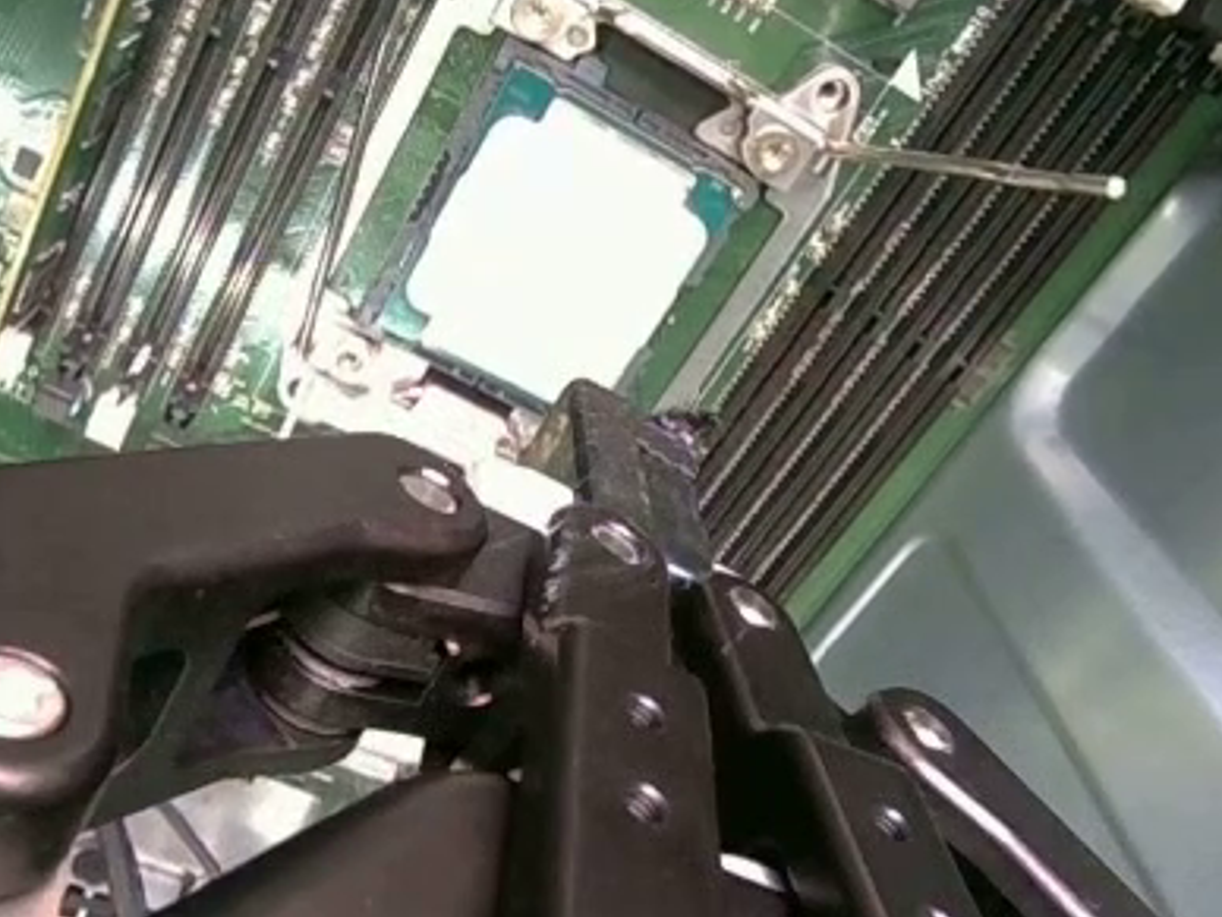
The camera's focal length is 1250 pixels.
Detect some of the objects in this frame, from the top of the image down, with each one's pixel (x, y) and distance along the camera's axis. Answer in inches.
- black memory slot: [1022, 241], 8.8 in
- black memory slot: [902, 250], 8.8 in

